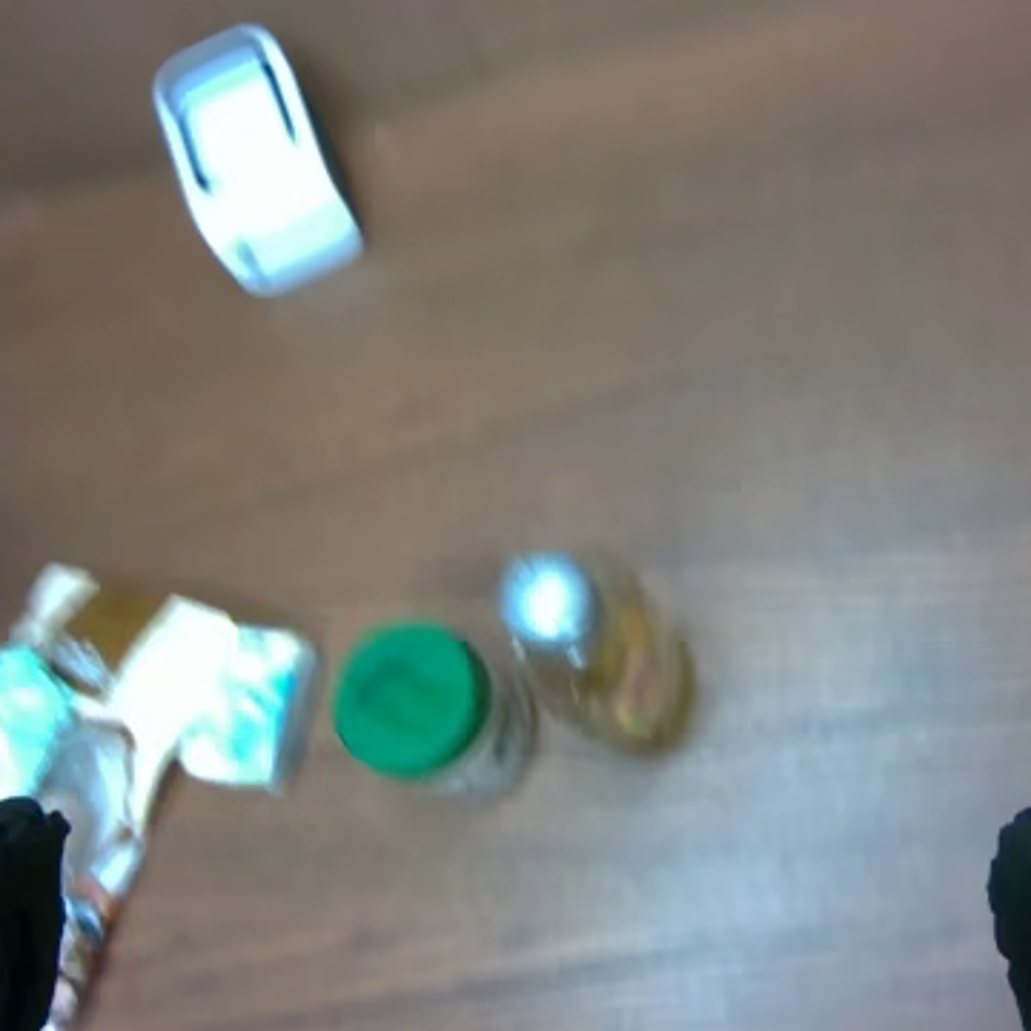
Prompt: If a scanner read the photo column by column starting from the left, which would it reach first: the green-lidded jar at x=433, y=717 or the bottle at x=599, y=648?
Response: the green-lidded jar

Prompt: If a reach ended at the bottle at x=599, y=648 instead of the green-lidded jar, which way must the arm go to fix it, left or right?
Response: left

